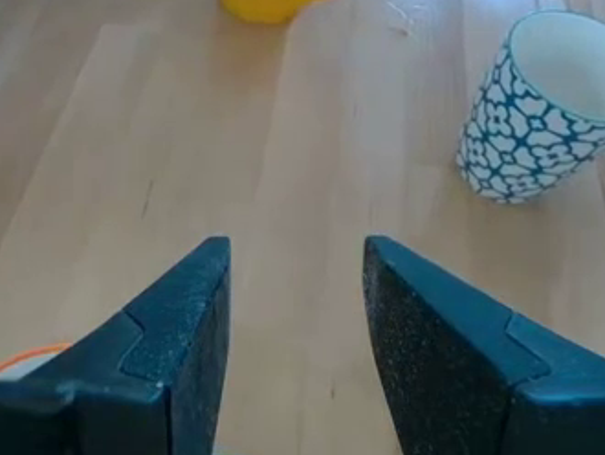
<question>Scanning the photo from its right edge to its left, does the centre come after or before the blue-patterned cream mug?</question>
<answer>After.</answer>
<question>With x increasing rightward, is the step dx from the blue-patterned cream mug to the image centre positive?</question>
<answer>No.</answer>
